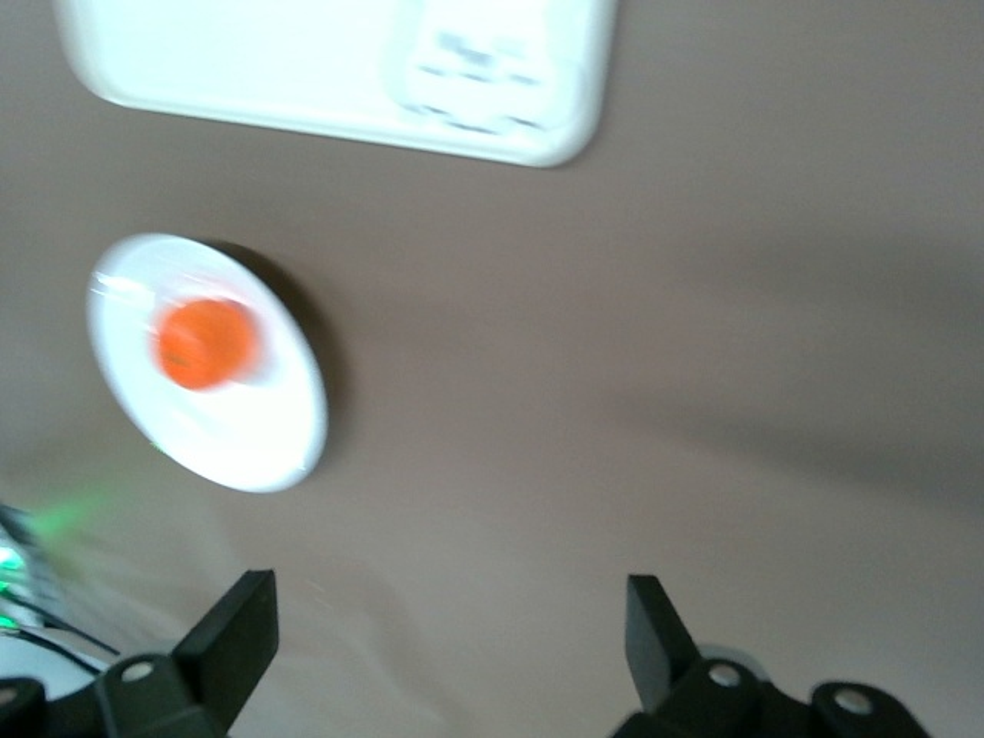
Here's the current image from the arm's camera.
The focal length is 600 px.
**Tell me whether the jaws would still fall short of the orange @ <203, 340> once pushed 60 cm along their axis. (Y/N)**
N

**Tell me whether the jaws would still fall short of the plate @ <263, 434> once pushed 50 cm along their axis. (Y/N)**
N

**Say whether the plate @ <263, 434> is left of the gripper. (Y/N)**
Y

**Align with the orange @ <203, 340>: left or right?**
The orange @ <203, 340> lies to the gripper's left.

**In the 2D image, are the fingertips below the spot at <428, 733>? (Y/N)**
N.

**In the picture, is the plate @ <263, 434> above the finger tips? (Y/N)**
Y.

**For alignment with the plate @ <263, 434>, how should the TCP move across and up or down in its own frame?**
Shift 18.6 cm to the left and 3.5 cm down.

